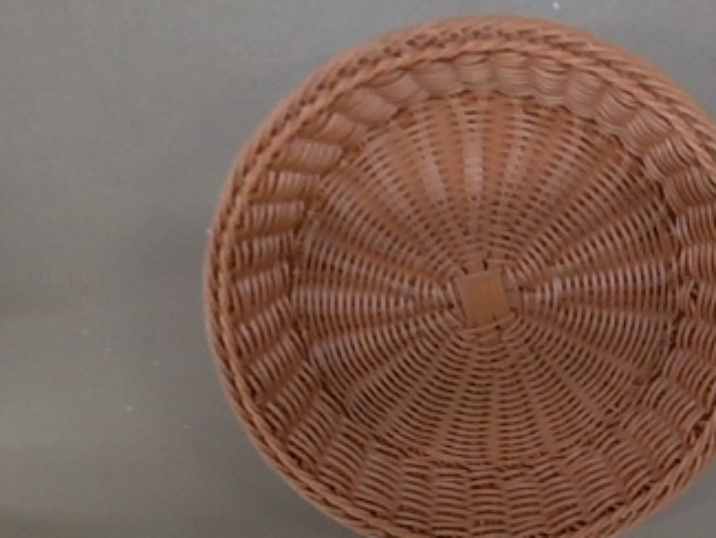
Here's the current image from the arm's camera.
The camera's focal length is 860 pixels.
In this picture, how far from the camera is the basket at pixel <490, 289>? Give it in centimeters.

Approximately 47.5 centimeters

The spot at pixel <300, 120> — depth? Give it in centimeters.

Approximately 42.5 centimeters

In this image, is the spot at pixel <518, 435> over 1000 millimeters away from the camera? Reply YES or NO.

NO

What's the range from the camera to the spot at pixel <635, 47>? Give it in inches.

Approximately 17.5 inches

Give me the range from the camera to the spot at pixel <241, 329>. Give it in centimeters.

Approximately 46.5 centimeters

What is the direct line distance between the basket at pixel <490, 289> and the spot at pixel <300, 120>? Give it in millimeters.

Approximately 140 millimeters

